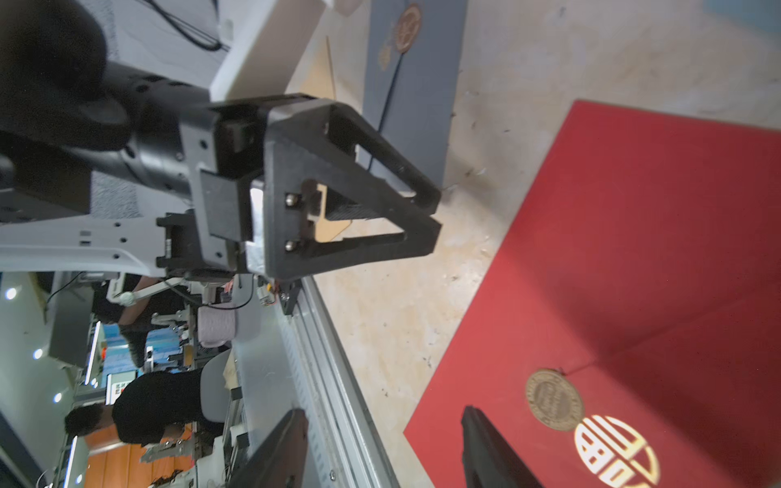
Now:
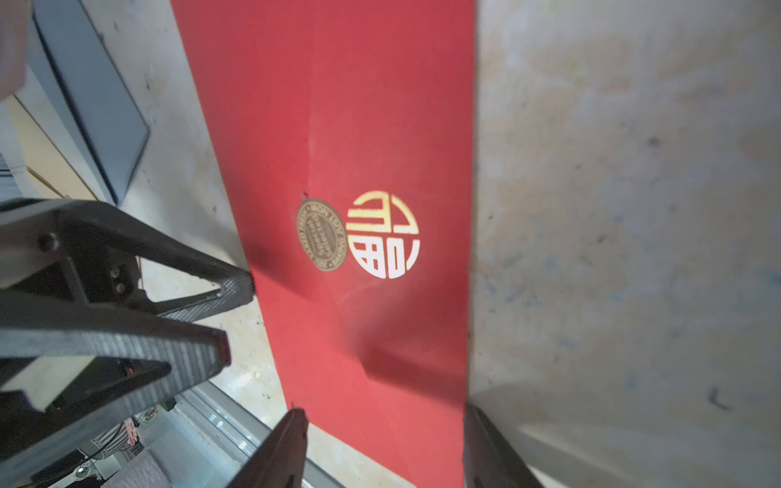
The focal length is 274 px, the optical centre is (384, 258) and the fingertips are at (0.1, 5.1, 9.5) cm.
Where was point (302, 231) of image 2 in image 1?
[535, 381]
